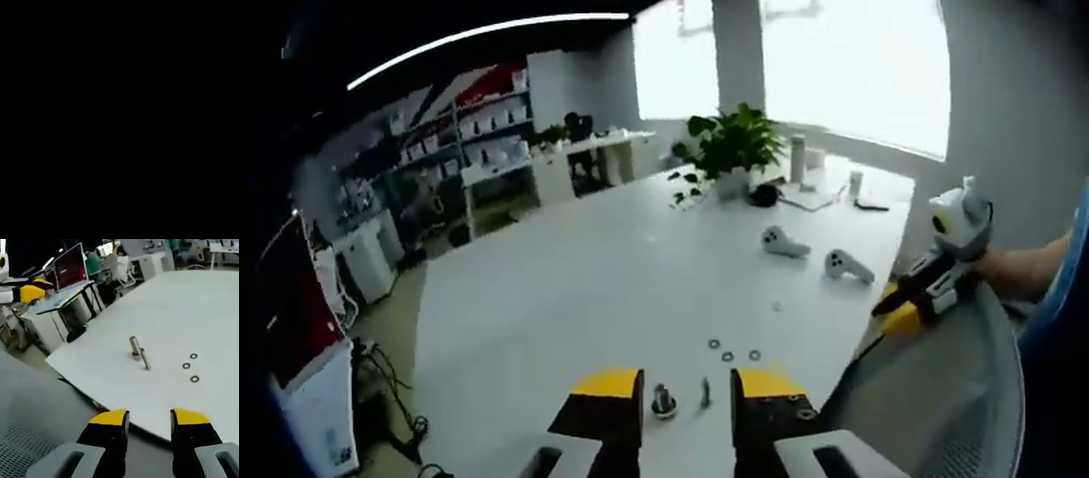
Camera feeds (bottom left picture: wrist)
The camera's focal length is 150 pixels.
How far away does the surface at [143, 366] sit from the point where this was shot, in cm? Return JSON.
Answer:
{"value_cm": 39.2}
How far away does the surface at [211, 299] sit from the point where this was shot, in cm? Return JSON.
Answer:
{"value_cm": 52.2}
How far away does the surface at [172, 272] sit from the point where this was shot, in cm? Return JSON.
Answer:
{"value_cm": 106.4}
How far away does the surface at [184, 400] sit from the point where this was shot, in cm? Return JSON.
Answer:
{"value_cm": 27.5}
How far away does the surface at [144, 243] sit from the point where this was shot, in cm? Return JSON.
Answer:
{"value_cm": 453.5}
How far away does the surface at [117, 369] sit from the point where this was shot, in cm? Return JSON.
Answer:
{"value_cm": 42.4}
